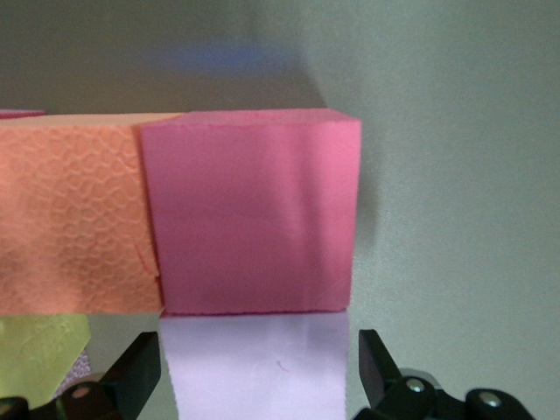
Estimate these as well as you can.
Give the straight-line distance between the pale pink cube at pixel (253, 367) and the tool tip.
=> 5 cm.
